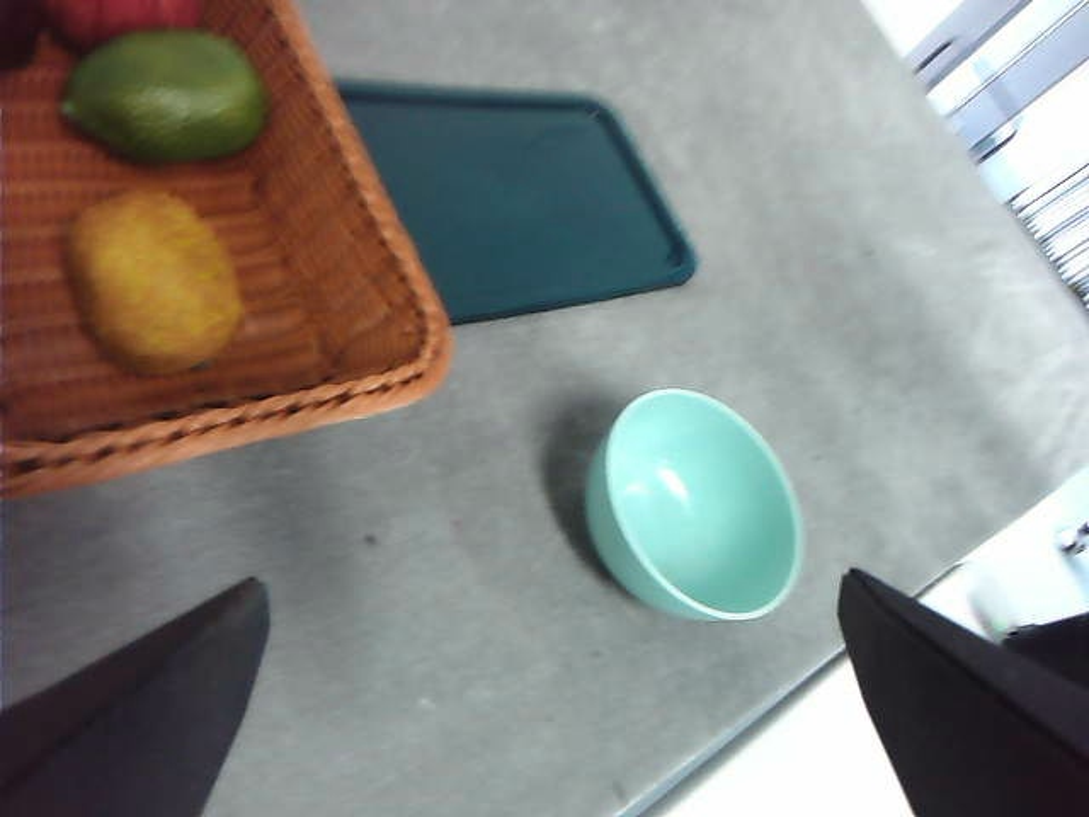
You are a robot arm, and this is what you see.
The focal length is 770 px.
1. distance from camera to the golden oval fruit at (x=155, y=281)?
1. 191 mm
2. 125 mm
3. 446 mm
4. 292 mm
4
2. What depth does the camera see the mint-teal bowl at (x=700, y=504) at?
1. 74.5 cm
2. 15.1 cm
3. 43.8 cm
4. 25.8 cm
3
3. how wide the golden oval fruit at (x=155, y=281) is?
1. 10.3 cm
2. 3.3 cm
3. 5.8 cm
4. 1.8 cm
3
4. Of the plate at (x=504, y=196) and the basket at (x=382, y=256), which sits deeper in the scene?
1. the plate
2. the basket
1
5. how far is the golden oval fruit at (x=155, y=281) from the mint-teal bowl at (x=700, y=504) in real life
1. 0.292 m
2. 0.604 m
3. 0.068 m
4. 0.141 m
1
